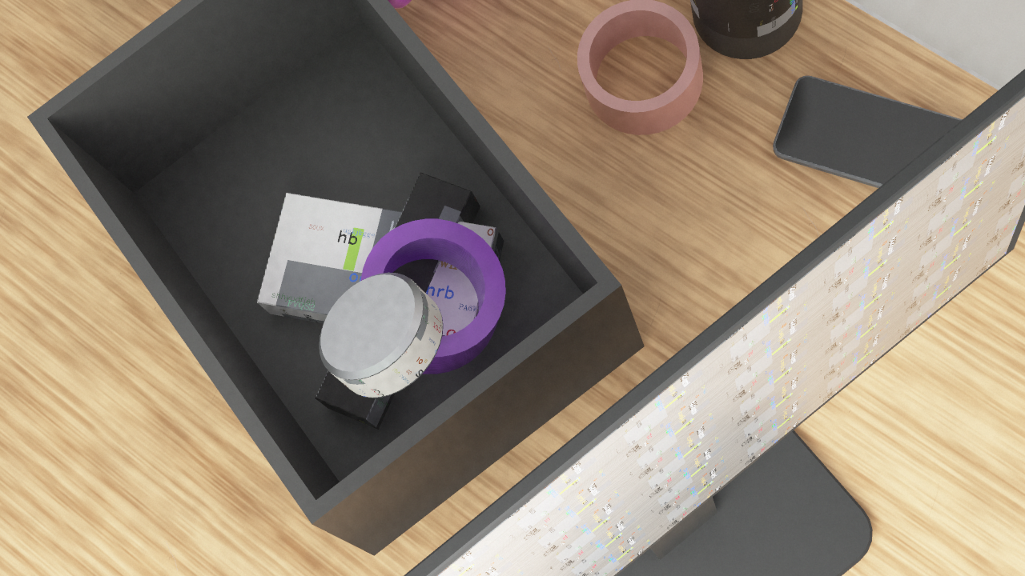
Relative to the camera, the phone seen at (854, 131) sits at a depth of 1.3m.
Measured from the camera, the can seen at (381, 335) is 1.1m away.
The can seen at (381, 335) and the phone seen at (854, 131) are 0.4m apart.
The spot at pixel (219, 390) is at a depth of 1.1m.
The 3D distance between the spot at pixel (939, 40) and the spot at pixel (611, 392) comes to 1.0m.
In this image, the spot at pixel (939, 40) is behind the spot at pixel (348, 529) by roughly 0.9m.
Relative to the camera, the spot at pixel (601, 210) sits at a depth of 1.3m.
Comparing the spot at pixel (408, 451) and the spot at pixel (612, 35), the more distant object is the spot at pixel (612, 35).
